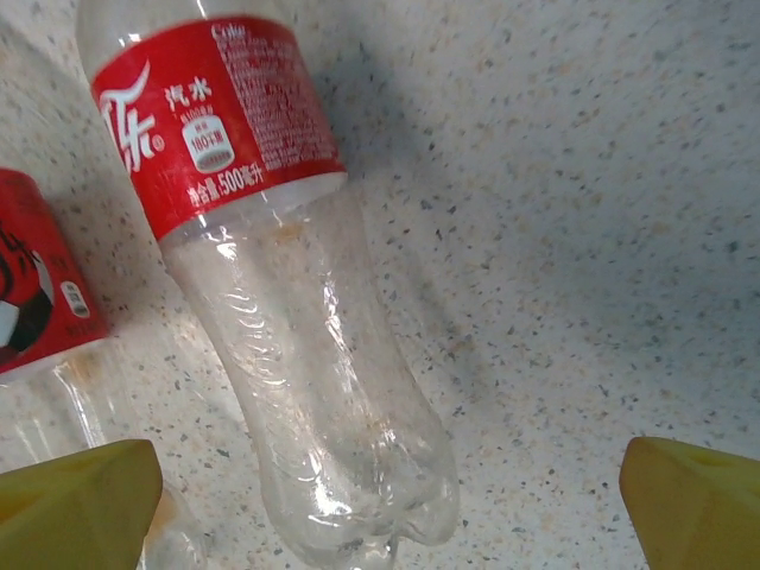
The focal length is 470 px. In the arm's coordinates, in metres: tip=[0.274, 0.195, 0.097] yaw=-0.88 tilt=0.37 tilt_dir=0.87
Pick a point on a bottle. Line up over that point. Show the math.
Bottle: at (204, 94)
Going straight down, the gripper lands at: (403, 358)
Offset right in the image ≈ -0.047 m
Offset up in the image ≈ 0.082 m
Image right, in the arm's axes = (cos(yaw), sin(yaw)) = (cos(-0.88), sin(-0.88)) = (0.637, -0.771)
Image up, in the arm's axes = (-sin(yaw), cos(yaw)) = (0.771, 0.637)
Move = offset right · image right + offset up · image up = -0.047 · (0.637, -0.771) + 0.082 · (0.771, 0.637) = (0.033, 0.088) m
New position = tip + move = (0.274, 0.195) + (0.033, 0.088) = (0.307, 0.283) m
Distance to move = √(0.033² + 0.088²) = 0.094 m
Lined up before the move (within 0.02 m)? 0.094 ≥ 0.02, so no
